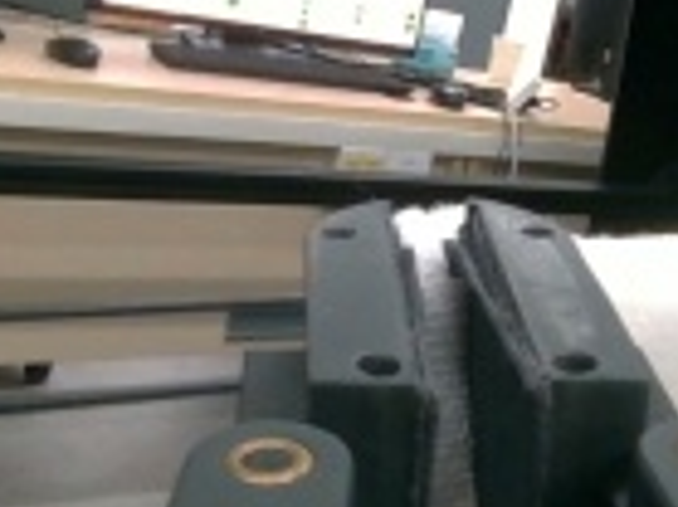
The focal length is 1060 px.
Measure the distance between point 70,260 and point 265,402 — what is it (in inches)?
56.64

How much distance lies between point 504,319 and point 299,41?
6.017ft

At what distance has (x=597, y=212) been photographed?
1490mm

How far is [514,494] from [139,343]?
154.8cm

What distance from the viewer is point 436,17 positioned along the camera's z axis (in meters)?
2.105

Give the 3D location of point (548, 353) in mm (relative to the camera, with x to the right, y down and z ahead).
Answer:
(16, 7, 80)

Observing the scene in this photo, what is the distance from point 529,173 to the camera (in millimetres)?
1803

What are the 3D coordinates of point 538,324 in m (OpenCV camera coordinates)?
(0.016, 0.006, 0.084)

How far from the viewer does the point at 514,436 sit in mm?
83

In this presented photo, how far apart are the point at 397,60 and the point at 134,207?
68.5 cm

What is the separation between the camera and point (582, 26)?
2.601m

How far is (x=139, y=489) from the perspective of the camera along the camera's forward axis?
1.825m

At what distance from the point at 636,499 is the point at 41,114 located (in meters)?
1.340

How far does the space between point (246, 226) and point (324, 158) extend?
156 mm

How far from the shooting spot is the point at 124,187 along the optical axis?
110.6cm

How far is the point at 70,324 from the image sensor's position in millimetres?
1526

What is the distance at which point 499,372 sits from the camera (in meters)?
0.087

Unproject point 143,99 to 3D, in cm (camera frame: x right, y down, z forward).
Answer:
(-26.4, -20.8, 142.4)
